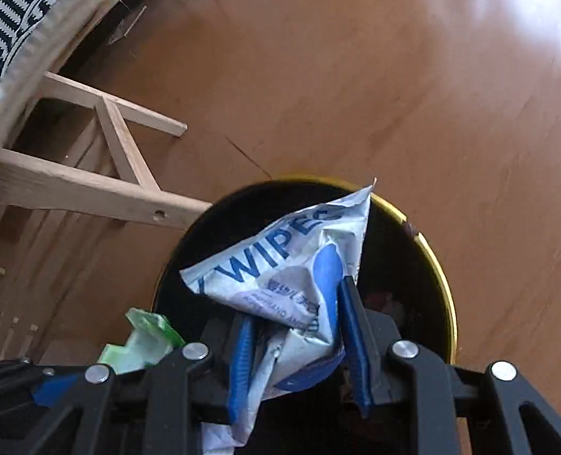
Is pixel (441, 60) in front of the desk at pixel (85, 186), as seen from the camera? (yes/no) No
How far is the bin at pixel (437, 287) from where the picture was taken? 0.187 m
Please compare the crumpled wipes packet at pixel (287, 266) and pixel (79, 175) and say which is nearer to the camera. The crumpled wipes packet at pixel (287, 266)
